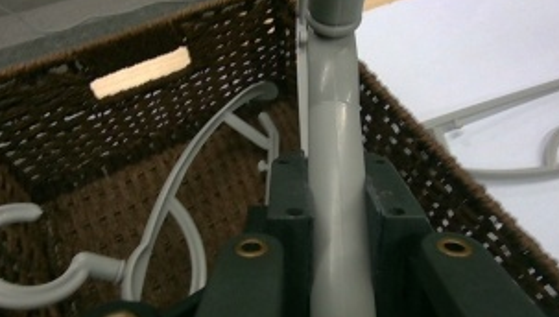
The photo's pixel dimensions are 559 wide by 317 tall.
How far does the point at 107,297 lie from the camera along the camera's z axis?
298 millimetres

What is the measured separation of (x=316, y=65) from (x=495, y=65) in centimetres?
41.9

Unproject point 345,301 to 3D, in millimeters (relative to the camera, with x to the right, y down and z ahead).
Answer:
(14, 29, 81)

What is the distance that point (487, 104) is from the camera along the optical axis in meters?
0.415

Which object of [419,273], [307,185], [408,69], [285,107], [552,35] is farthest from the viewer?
[552,35]

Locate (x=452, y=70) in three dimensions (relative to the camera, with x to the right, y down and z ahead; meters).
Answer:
(0.201, -0.101, 0.453)

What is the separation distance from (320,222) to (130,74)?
1.294 feet

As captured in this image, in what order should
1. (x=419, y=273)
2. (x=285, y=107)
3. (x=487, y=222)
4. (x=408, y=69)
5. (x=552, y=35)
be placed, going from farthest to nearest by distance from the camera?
(x=552, y=35) > (x=408, y=69) > (x=285, y=107) > (x=487, y=222) > (x=419, y=273)

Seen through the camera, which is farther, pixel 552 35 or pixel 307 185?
pixel 552 35

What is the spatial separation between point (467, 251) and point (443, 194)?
18.7 centimetres

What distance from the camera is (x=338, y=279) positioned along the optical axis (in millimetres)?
83

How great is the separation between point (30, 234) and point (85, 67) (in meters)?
0.125

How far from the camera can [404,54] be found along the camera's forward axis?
0.469m

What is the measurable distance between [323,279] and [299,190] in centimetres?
2.0

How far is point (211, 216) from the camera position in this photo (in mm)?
335

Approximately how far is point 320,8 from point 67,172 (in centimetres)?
30.7

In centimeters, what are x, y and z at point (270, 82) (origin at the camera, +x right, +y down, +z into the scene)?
(-0.9, -7.7, 40.3)

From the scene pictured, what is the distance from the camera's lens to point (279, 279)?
65mm

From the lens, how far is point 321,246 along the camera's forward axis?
0.287ft

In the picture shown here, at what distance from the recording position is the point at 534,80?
447 millimetres

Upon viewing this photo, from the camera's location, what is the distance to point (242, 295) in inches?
2.41

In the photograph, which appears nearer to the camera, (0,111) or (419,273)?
(419,273)

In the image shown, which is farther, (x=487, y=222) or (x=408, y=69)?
(x=408, y=69)
